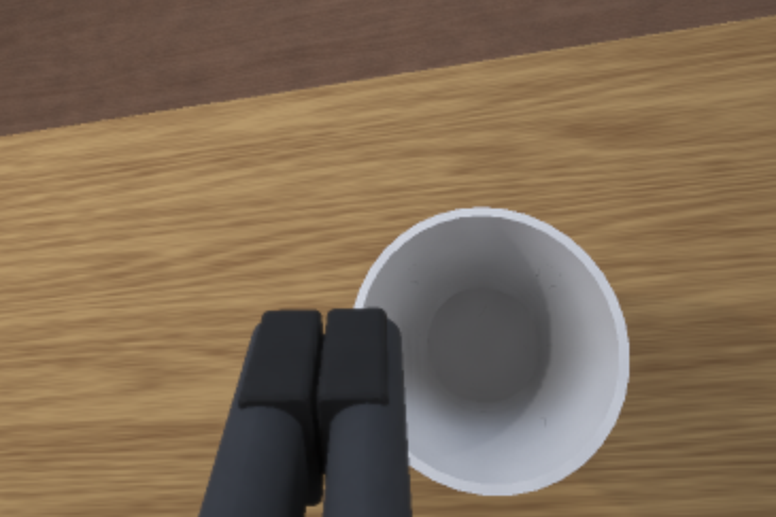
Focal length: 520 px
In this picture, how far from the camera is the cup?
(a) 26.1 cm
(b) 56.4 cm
(a) 26.1 cm
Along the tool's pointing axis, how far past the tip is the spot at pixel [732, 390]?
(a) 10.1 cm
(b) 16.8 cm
(a) 10.1 cm
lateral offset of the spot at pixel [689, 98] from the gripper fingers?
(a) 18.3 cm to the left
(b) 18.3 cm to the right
(b) 18.3 cm to the right
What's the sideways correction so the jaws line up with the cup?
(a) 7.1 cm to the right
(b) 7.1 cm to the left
(a) 7.1 cm to the right
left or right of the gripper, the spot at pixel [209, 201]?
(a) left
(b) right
(a) left
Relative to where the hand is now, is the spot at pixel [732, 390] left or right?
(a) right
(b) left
(a) right
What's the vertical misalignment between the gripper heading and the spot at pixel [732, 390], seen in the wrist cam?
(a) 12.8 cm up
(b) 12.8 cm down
(b) 12.8 cm down
